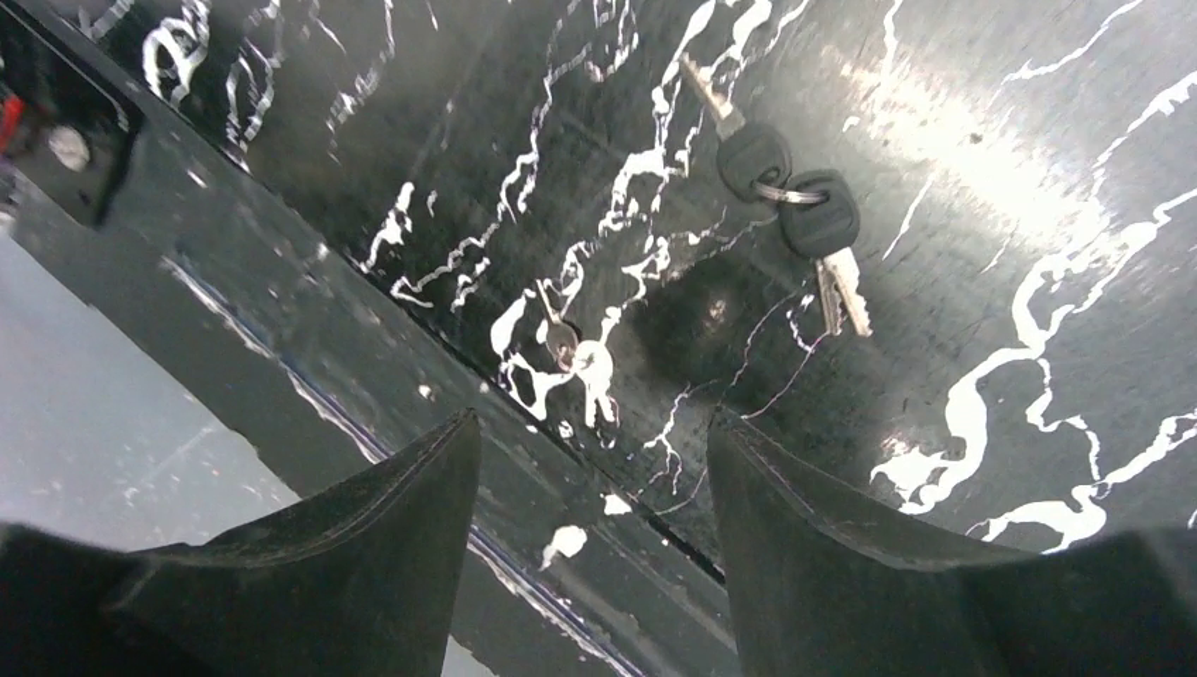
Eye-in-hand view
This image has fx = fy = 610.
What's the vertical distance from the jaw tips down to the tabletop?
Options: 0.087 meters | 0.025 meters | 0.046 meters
0.087 meters
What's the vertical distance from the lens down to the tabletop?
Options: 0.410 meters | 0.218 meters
0.218 meters
